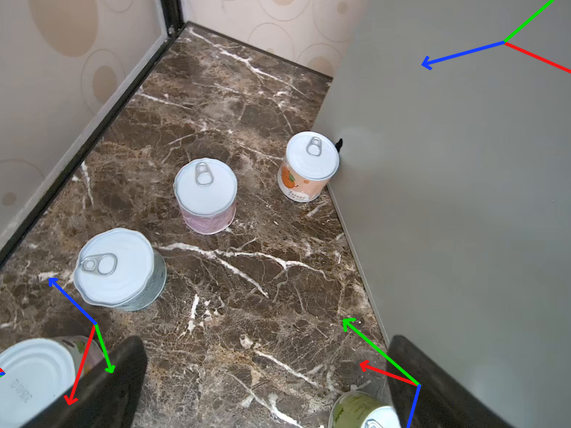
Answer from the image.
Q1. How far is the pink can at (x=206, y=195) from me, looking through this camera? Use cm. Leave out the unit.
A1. 28.4

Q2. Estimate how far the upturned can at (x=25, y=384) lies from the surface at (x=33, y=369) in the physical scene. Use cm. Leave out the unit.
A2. 1.0

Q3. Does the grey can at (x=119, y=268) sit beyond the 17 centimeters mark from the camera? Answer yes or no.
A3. yes

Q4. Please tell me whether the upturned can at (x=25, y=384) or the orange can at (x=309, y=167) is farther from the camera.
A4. orange can

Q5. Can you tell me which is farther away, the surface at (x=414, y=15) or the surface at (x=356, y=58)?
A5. surface at (x=356, y=58)

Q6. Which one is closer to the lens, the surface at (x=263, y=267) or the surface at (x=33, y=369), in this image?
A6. surface at (x=33, y=369)

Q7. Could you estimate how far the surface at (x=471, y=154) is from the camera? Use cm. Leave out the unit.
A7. 18.8

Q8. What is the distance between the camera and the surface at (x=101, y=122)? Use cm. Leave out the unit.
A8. 40.0

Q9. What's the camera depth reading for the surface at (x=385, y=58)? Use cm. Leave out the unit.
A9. 24.5

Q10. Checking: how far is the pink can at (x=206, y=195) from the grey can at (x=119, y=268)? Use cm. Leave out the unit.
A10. 11.6

